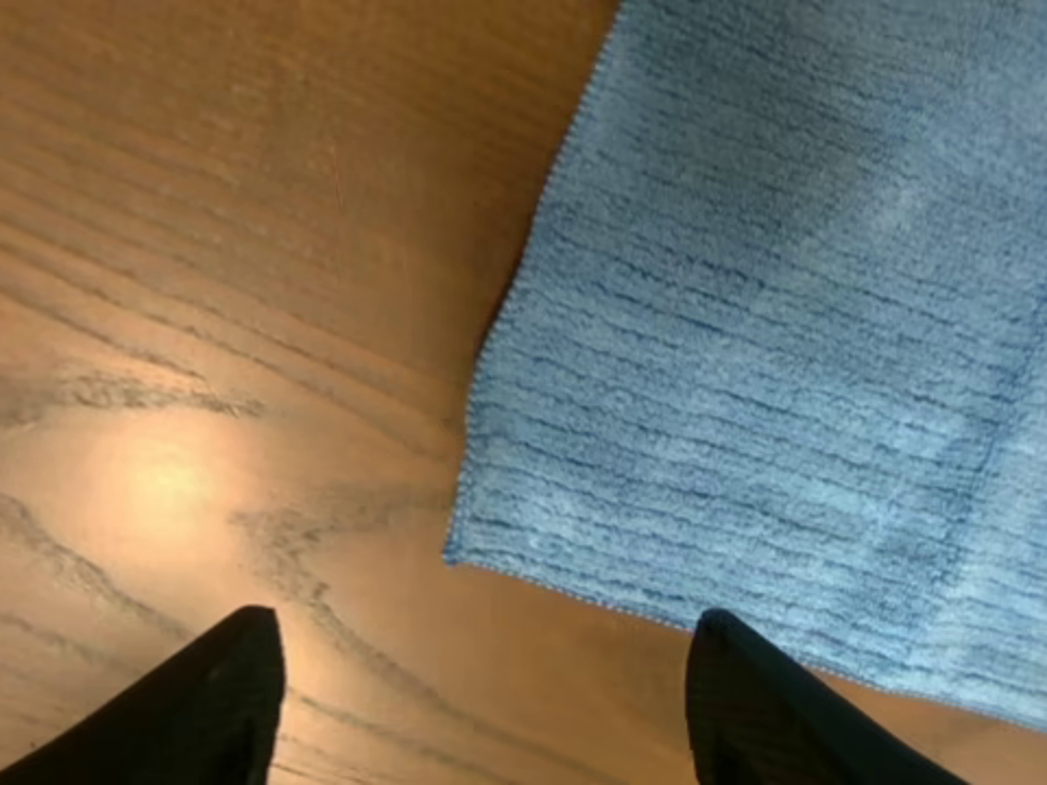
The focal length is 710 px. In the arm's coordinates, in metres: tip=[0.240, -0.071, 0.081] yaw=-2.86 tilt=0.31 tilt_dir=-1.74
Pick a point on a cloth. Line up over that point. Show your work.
Cloth: at (819, 400)
Where the gripper would land: (426, 457)
Error right in the picture ≈ 0.108 m
Error up in the picture ≈ 0.014 m
Picture right, in the arm's axes = (cos(yaw), sin(yaw)) = (cos(-2.86), sin(-2.86)) = (-0.961, -0.278)
Picture up, in the arm's axes = (-sin(yaw), cos(yaw)) = (0.278, -0.961)
Move = error right × picture right + error up × picture up = 0.108 × (-0.961, -0.278) + 0.014 × (0.278, -0.961) = (-0.100, -0.043) m
Goal = tip + move = (0.240, -0.071) + (-0.100, -0.043) = (0.140, -0.114) m
Length of the move = √((-0.100)² + (-0.043)²) = 0.109 m
Lined up before the move (within 0.02 m)? 0.109 ≥ 0.02, so no
